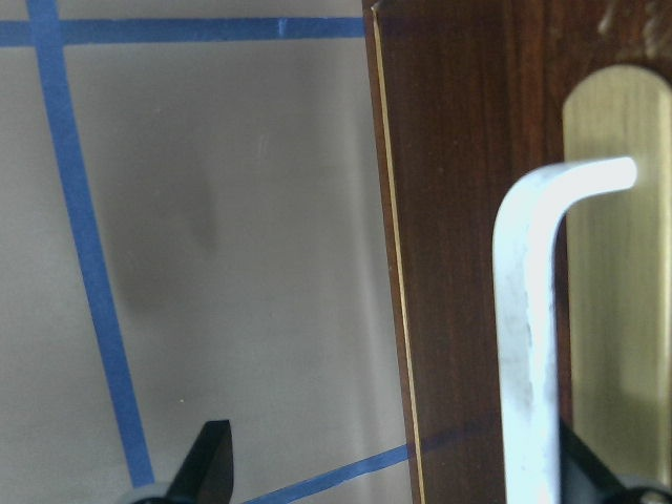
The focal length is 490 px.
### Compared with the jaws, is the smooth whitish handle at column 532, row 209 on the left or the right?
I'd say right.

